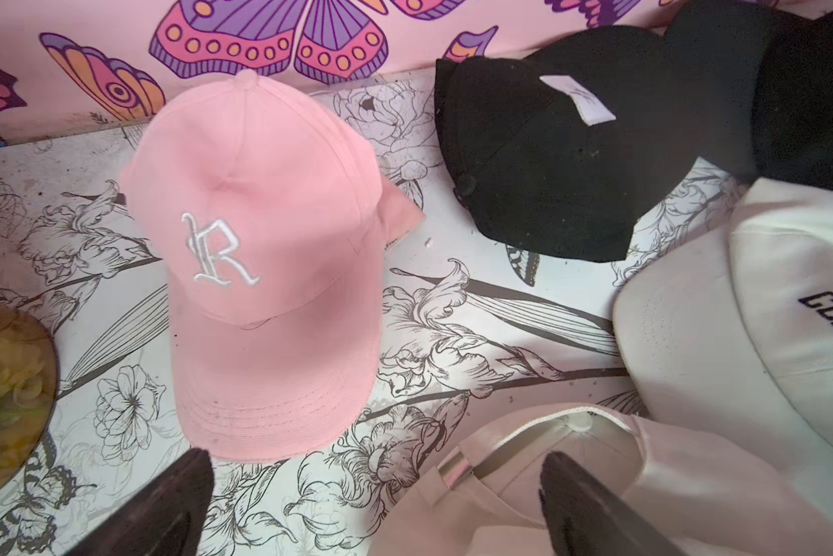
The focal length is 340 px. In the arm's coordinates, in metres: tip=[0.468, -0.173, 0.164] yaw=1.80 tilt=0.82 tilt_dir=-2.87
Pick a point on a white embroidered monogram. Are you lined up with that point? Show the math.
White embroidered monogram: pixel (197, 243)
Where the gripper would land if lowered straight down: (388, 433)
Offset right in the picture: about -0.098 m
Offset up in the picture: about 0.094 m
Picture right, in the arm's axes = (cos(yaw), sin(yaw)) = (cos(1.80), sin(1.80)) = (-0.227, 0.974)
Picture up, in the arm's axes = (-sin(yaw), cos(yaw)) = (-0.974, -0.227)
Move = offset right * picture right + offset up * picture up = -0.098 * (-0.227, 0.974) + 0.094 * (-0.974, -0.227) = (-0.069, -0.117) m
Target = tip + move = (0.468, -0.173) + (-0.069, -0.117) = (0.399, -0.290) m
Length of the move = sqrt((-0.069)^2 + (-0.117)^2) = 0.136 m
Lined up (within 0.02 m)? 0.136 >= 0.02, so no
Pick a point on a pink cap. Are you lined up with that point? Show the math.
Pink cap: pixel (268, 210)
Where the gripper would land if lowered straight down: (388, 433)
Offset right in the picture: about -0.059 m
Offset up in the picture: about 0.107 m
Picture right, in the arm's axes = (cos(yaw), sin(yaw)) = (cos(1.80), sin(1.80)) = (-0.227, 0.974)
Picture up, in the arm's axes = (-sin(yaw), cos(yaw)) = (-0.974, -0.227)
Move = offset right * picture right + offset up * picture up = -0.059 * (-0.227, 0.974) + 0.107 * (-0.974, -0.227) = (-0.091, -0.082) m
Target = tip + move = (0.468, -0.173) + (-0.091, -0.082) = (0.377, -0.255) m
Length of the move = sqrt((-0.091)^2 + (-0.082)^2) = 0.122 m
Lined up (within 0.02 m)? 0.122 >= 0.02, so no
